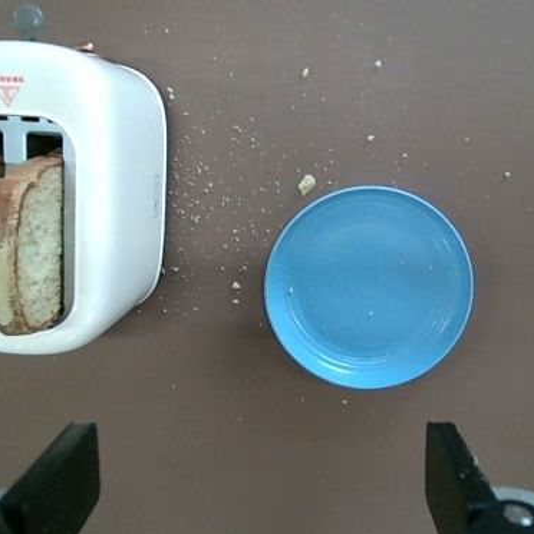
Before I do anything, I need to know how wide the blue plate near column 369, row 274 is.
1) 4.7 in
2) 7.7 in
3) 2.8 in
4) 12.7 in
2
